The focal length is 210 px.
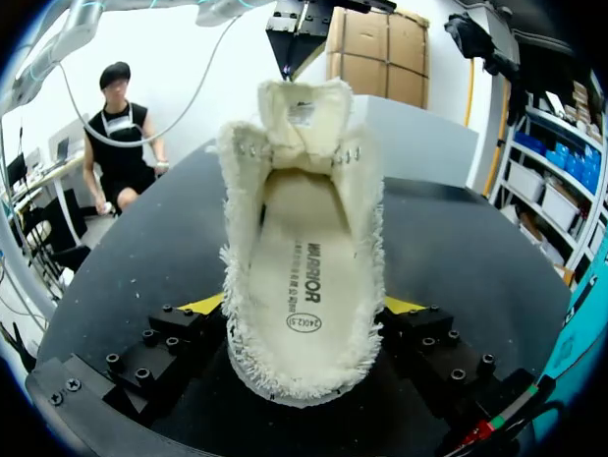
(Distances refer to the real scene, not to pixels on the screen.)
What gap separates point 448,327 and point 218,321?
0.321 ft

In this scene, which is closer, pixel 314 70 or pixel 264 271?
pixel 264 271

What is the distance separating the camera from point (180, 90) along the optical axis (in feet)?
3.648

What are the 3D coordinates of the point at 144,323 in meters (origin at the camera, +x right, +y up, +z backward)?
(-0.104, -0.063, -0.096)

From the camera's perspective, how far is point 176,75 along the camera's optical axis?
103.0 cm

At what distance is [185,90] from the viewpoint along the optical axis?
112.1cm

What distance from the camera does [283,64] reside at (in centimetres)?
11.0

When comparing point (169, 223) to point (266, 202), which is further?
point (169, 223)

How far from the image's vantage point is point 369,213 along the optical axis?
0.320ft

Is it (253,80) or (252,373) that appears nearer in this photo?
(252,373)

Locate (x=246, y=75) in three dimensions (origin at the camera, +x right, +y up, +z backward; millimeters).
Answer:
(-404, 1069, -1127)

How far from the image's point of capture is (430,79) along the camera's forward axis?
111.5 centimetres

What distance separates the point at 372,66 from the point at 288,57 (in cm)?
147.1

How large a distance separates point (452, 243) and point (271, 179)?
0.209 metres

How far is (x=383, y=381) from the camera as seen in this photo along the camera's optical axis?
0.276 ft

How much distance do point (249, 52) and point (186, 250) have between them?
5.047ft

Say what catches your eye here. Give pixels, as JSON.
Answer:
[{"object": "tongue", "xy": [303, 105]}]

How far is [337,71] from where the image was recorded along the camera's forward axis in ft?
3.555
